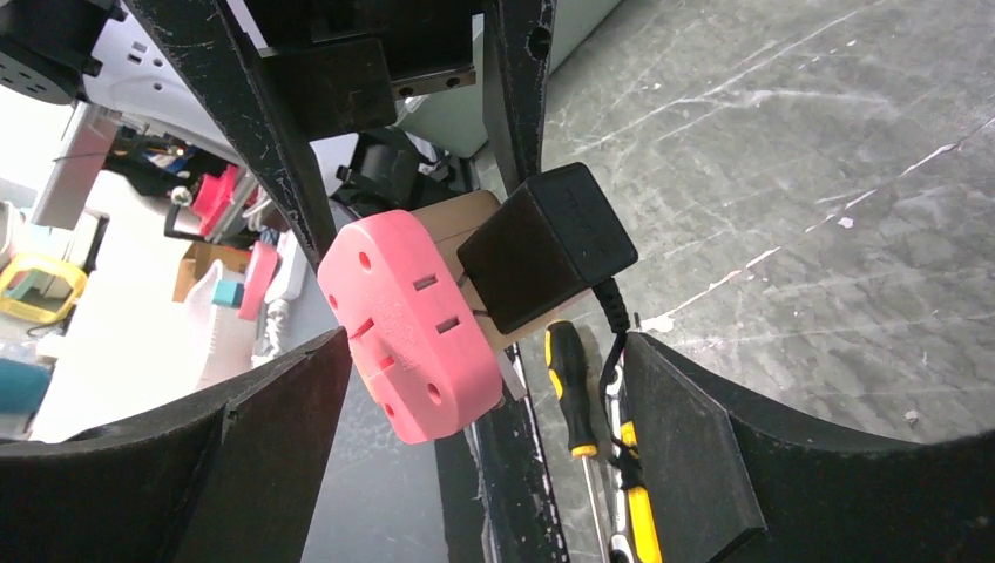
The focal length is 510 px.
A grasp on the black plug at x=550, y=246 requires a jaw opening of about 0.033 m.
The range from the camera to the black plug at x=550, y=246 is 0.139 m.
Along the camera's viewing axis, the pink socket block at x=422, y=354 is 0.134 m out.
